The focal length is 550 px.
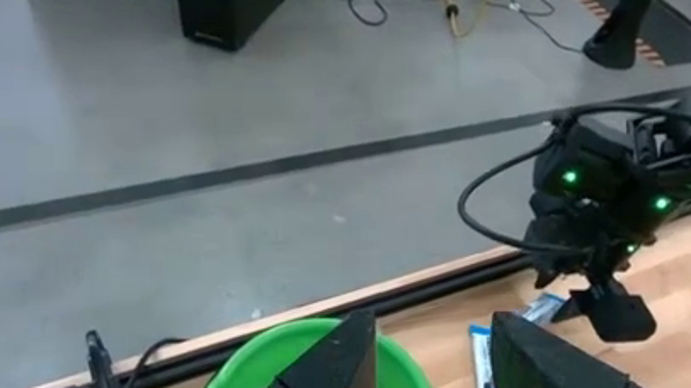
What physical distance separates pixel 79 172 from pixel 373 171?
38.67 inches

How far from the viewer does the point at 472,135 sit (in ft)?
7.208

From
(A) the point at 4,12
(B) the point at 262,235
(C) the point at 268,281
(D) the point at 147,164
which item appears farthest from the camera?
(A) the point at 4,12

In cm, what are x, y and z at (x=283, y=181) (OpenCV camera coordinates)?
(-21.0, -4.0, 193.0)

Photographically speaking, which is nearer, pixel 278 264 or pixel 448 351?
pixel 448 351

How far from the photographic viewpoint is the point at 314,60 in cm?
246.4

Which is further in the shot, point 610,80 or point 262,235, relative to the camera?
point 610,80

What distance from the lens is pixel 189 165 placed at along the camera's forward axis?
6.372 ft

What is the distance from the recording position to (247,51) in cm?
245.4

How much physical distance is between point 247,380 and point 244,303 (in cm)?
118.1

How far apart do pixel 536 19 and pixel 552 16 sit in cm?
11.8

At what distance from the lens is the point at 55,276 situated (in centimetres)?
158.8

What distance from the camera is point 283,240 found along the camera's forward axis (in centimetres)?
174.0

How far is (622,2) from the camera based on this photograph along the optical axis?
8.373 ft

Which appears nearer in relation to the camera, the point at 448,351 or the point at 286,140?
the point at 448,351

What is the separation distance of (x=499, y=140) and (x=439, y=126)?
24.4 cm

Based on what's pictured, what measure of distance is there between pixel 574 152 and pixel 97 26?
8.084 feet

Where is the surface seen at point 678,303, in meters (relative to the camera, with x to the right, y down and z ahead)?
(0.408, 0.134, 0.636)

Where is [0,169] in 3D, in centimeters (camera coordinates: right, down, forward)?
(-111.0, -7.5, 186.6)

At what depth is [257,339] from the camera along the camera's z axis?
0.418 metres

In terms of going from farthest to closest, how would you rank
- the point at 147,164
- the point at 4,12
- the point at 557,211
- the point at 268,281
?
the point at 4,12
the point at 147,164
the point at 268,281
the point at 557,211

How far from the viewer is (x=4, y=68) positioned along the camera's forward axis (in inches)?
87.55

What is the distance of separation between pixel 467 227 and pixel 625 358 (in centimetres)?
125.4
